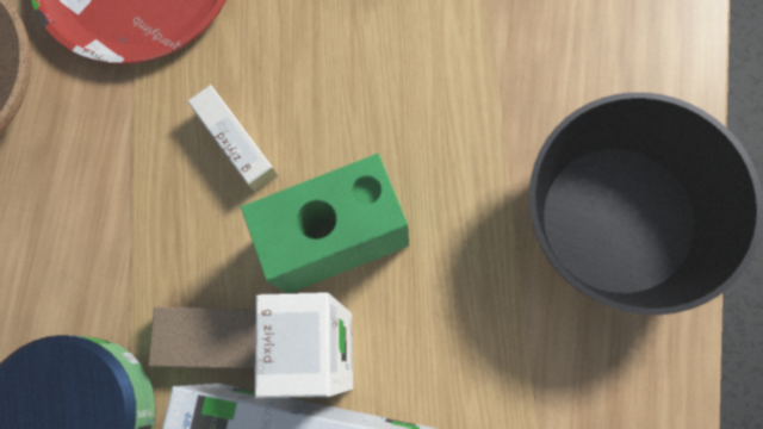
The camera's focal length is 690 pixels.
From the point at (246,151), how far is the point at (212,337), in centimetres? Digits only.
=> 10.5
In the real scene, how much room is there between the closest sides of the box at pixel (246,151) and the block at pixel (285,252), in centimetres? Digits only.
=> 2.3
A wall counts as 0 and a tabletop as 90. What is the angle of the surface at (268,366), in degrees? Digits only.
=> 90
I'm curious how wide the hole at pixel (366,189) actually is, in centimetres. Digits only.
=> 1.5
